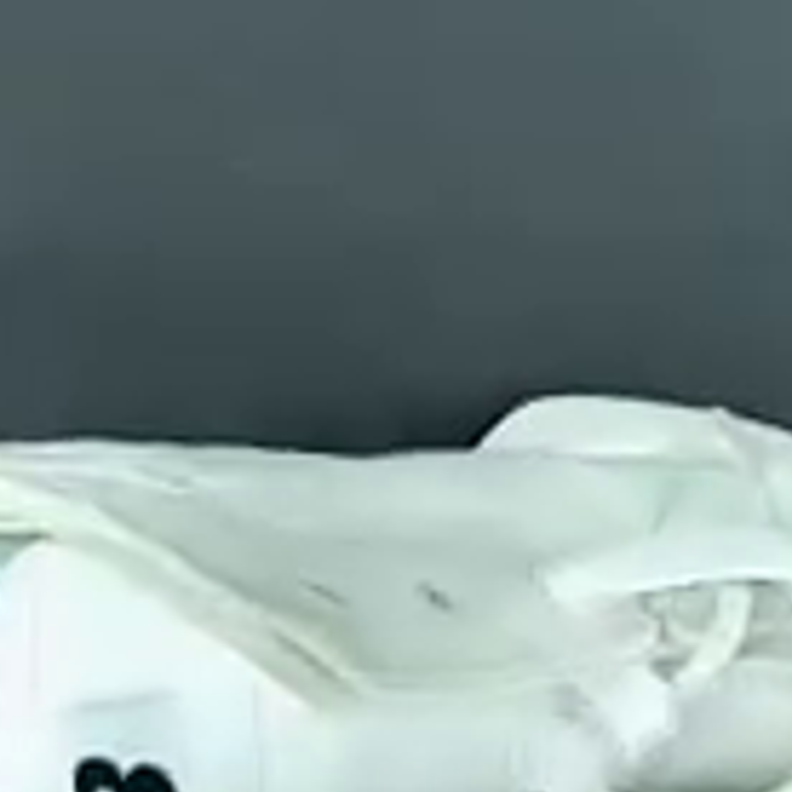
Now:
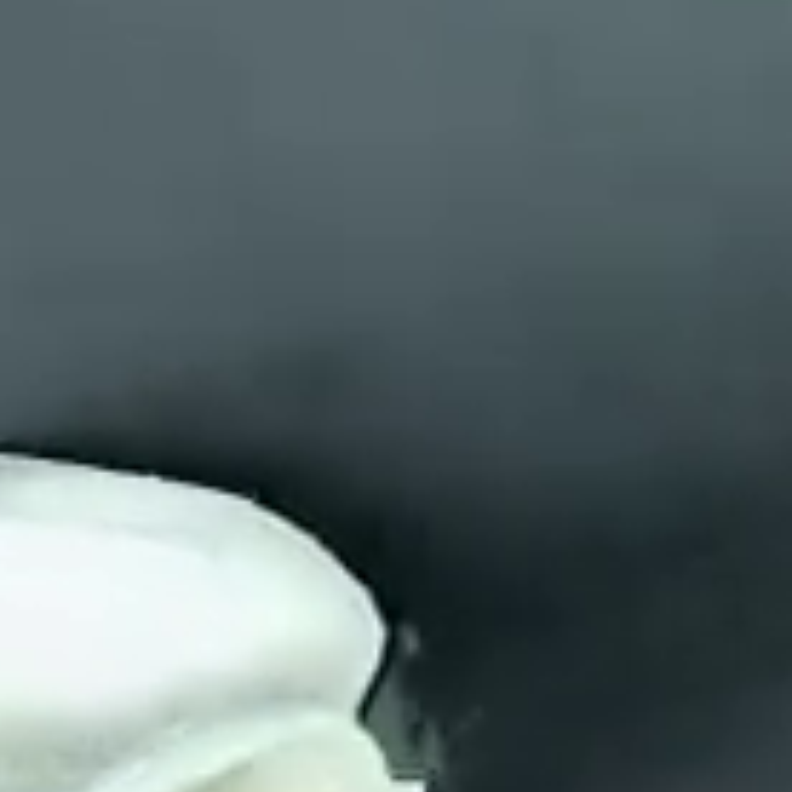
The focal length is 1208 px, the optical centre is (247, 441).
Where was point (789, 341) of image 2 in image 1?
out of view
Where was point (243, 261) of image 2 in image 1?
out of view
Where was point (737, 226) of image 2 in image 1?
out of view
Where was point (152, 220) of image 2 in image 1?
out of view
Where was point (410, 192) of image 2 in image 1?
out of view
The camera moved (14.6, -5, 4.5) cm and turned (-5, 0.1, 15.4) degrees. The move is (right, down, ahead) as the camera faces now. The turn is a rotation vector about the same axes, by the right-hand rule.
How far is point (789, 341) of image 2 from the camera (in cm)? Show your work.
Same point in image 1: out of view, so can't triangulate
Depth by eye ≈ 20.7 cm
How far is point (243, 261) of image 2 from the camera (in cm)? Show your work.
Same point in image 1: out of view, so can't triangulate
Depth by eye ≈ 19.0 cm
